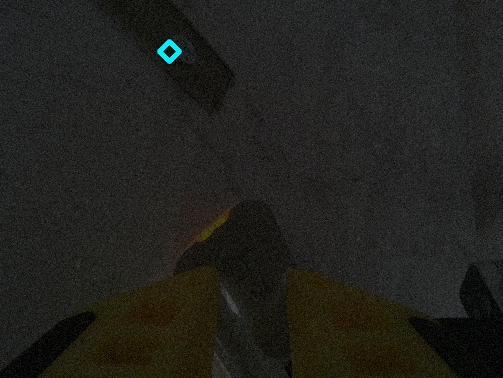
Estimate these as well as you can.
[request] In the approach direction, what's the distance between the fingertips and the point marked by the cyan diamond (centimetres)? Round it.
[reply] 5 centimetres
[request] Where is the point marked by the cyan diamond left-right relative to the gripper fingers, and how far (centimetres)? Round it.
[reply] 3 centimetres left
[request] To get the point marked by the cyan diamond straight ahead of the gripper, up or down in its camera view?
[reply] up
